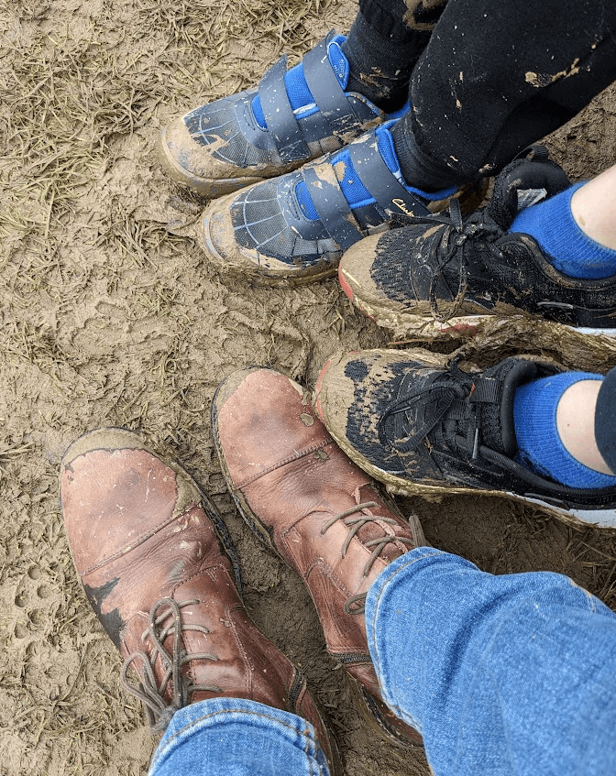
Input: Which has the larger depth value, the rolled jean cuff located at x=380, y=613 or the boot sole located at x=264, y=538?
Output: The boot sole is the farther one.
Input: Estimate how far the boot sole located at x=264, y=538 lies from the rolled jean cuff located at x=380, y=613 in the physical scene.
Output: ~15.6 cm
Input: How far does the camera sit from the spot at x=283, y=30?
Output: 59.3 cm, roughly.
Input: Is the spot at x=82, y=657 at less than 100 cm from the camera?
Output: Yes.
